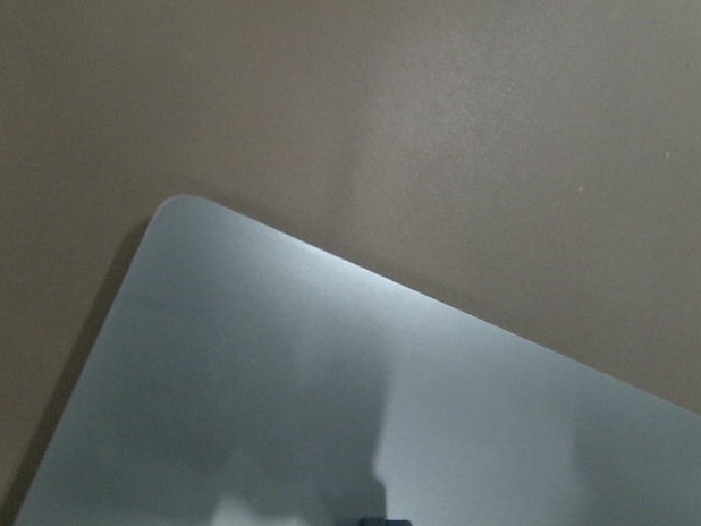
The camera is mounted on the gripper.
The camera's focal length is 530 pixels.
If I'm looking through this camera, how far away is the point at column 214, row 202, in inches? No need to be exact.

7 in

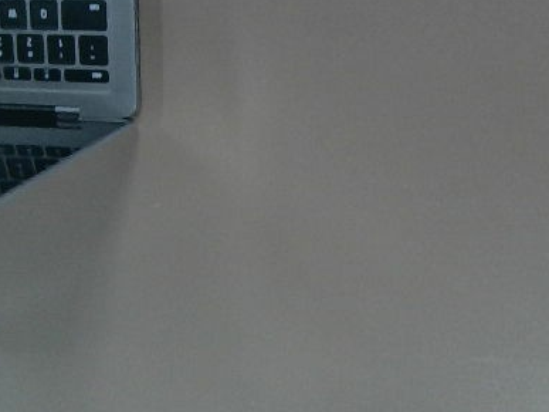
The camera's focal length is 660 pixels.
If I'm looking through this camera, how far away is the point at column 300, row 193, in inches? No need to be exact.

14 in

